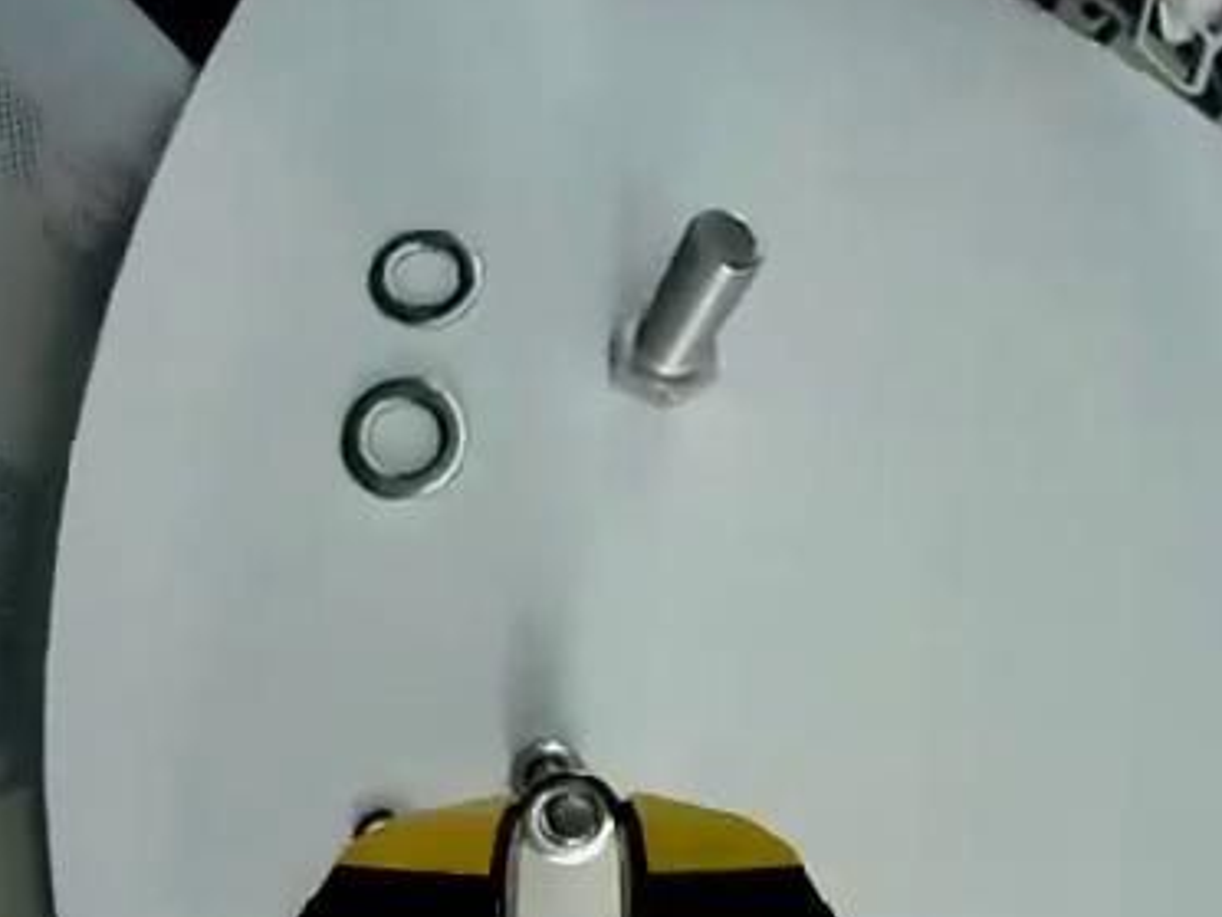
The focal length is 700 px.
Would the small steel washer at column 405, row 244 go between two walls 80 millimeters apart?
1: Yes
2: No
1
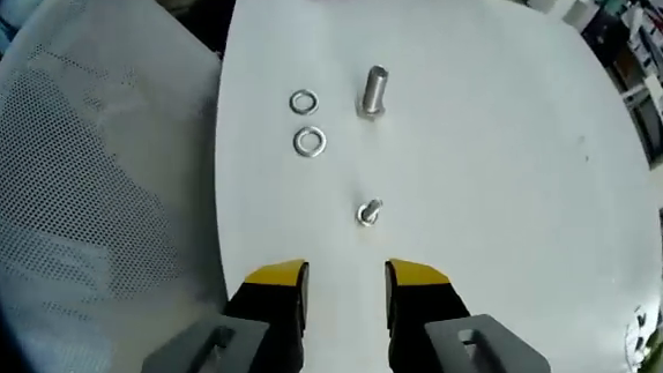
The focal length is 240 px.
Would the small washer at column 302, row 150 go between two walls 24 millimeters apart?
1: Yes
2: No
2
